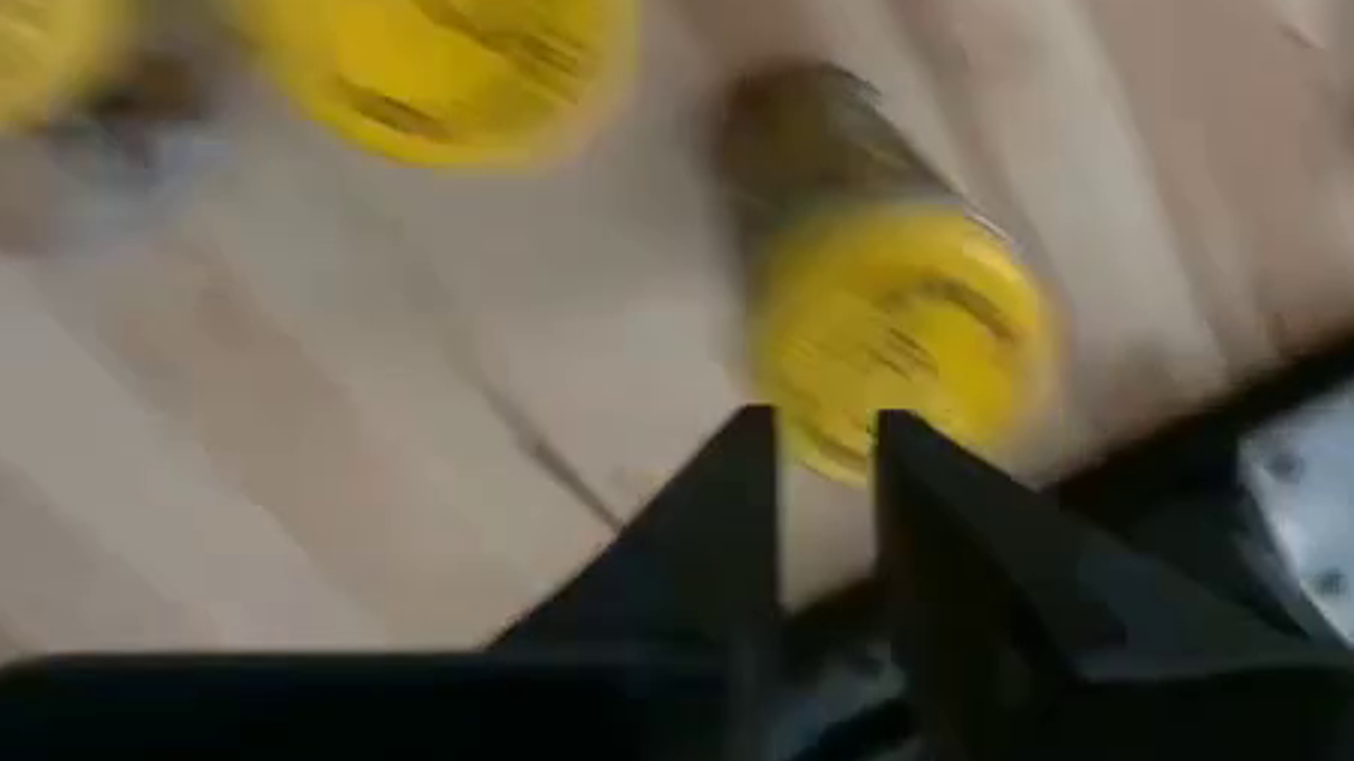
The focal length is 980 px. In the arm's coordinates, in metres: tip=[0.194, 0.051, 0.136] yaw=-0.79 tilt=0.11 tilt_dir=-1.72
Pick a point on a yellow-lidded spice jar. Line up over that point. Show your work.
Yellow-lidded spice jar: pixel (898, 308)
Spot straight below the gripper: (787, 270)
Gap right in the image ≈ 0.016 m
Gap up in the image ≈ -0.005 m
Image right, in the arm's axes = (cos(yaw), sin(yaw)) = (cos(-0.79), sin(-0.79)) = (0.704, -0.710)
Image up, in the arm's axes = (-sin(yaw), cos(yaw)) = (0.710, 0.704)
Move = gap right × image right + gap up × image up = 0.016 × (0.704, -0.710) + (-0.005) × (0.710, 0.704) = (0.008, -0.015) m
Target = tip + move = (0.194, 0.051) + (0.008, -0.015) = (0.202, 0.036) m
Length of the move = √(0.008² + (-0.015)²) = 0.017 m
Lined up before moving (within 0.02 m)? 0.017 < 0.02, so yes
